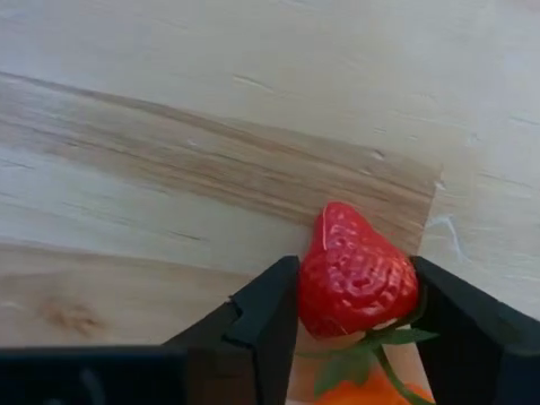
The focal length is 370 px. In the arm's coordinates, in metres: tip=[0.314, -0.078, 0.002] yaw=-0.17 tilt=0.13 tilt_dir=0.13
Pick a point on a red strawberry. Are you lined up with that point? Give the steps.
Red strawberry: pixel (357, 278)
Spot straight below the gripper: (350, 270)
Error right in the image ≈ -0.002 m
Error up in the image ≈ 0.008 m (as if seen from straight overhead; perspective puts the point's pixel below the landing spot)
Image right, in the arm's axes = (cos(yaw), sin(yaw)) = (cos(-0.17), sin(-0.17)) = (0.986, -0.169)
Image up, in the arm's axes = (-sin(yaw), cos(yaw)) = (0.169, 0.986)
Move = error right × image right + error up × image up = -0.002 × (0.986, -0.169) + 0.008 × (0.169, 0.986) = (-0.001, 0.008) m
New position = tip + move = (0.314, -0.078) + (-0.001, 0.008) = (0.313, -0.070) m
Length of the move = √((-0.001)² + 0.008²) = 0.008 m
Lined up (within 0.02 m)? 0.008 < 0.02, so yes
